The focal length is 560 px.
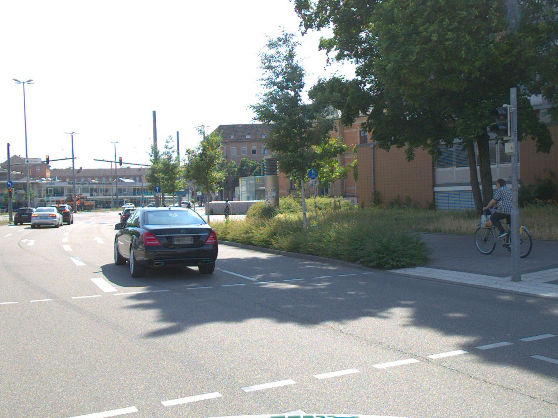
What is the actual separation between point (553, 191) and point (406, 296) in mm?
25416

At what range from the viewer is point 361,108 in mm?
22815

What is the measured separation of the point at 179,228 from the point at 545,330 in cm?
719

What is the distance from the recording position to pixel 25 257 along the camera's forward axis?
17.7 meters

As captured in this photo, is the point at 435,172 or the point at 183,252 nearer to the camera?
the point at 183,252

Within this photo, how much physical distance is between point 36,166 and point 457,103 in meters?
46.9

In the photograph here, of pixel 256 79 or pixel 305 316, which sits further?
pixel 256 79

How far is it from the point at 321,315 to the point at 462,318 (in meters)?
1.91

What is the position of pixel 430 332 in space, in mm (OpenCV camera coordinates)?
(1822, 1414, 6766)

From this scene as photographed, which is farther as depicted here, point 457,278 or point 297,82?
point 297,82

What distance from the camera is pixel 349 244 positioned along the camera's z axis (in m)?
14.5

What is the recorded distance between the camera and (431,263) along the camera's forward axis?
13.4 metres

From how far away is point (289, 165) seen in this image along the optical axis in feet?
57.3

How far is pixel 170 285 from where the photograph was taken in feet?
37.0

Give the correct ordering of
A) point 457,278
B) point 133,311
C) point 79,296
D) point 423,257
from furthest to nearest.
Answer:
point 423,257 > point 457,278 > point 79,296 > point 133,311

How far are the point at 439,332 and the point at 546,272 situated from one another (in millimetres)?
4594

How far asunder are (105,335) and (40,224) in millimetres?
37189

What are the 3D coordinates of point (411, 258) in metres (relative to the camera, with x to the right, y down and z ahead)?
(3.15, 1.13, 13.38)

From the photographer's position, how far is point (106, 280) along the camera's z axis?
12.0m

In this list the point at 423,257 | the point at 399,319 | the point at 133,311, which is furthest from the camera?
the point at 423,257

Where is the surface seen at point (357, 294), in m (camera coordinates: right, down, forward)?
(1.33, 1.39, 9.53)

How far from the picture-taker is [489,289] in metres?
9.89

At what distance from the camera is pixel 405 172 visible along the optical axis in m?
38.3
